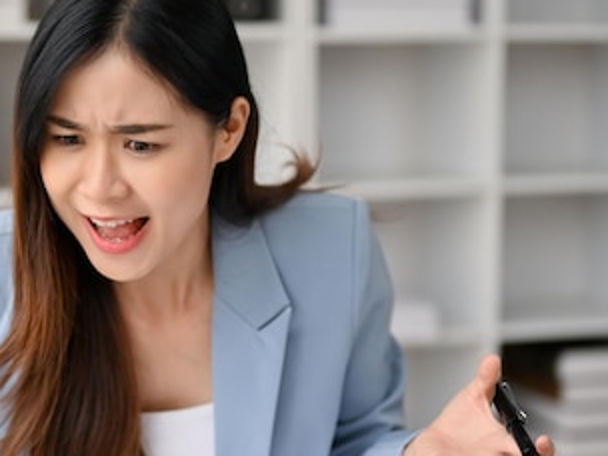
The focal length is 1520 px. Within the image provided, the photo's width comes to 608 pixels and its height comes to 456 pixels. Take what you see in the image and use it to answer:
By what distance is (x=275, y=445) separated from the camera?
1854mm

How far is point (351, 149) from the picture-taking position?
3692 millimetres

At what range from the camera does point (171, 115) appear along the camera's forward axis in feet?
5.56

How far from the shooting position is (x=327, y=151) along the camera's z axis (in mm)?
3637

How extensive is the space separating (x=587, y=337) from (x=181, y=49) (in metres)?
2.25

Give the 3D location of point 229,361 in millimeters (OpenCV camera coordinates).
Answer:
(-91, 161, 1842)

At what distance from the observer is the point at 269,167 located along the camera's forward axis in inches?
133

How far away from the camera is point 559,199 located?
154 inches

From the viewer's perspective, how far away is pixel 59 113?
1.66 metres

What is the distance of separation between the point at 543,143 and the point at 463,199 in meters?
0.41

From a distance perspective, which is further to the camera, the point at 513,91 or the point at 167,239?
the point at 513,91

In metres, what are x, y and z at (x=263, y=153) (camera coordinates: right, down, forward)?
(-0.09, -0.16, 3.27)

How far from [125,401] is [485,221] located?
1805mm

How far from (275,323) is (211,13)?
0.39 metres

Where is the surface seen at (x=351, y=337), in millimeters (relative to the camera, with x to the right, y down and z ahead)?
(59, 137, 1921)

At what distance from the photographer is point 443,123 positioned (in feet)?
12.0

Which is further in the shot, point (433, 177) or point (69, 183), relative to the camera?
point (433, 177)

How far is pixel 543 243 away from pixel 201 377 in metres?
2.14

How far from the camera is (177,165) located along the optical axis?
1.70 meters

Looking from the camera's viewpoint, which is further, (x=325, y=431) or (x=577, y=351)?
(x=577, y=351)

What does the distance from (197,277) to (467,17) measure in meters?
1.68
